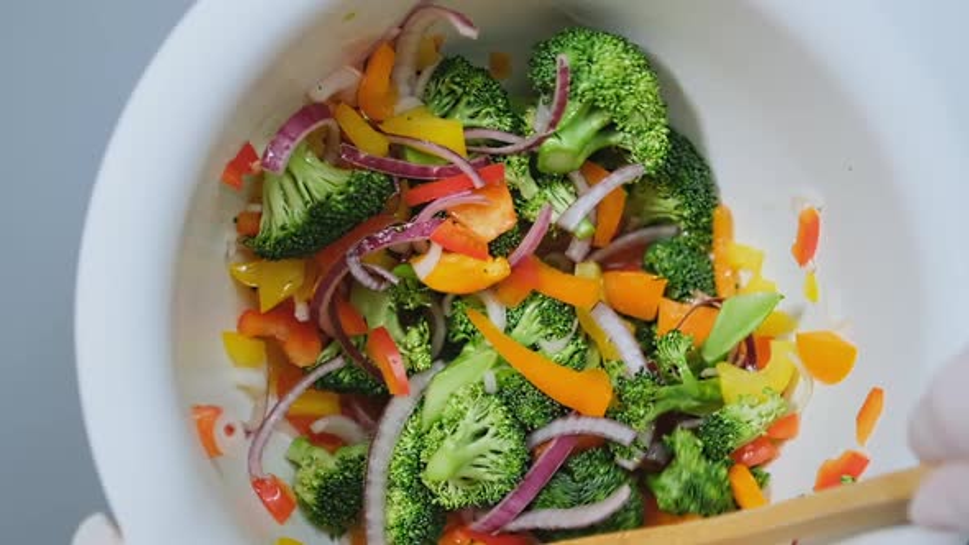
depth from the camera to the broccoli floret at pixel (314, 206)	57.2 centimetres
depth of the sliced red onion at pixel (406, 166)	59.0 centimetres
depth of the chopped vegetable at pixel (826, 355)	59.8 centimetres
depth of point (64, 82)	65.9 centimetres
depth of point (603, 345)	61.8 centimetres
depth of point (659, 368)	61.4 centimetres
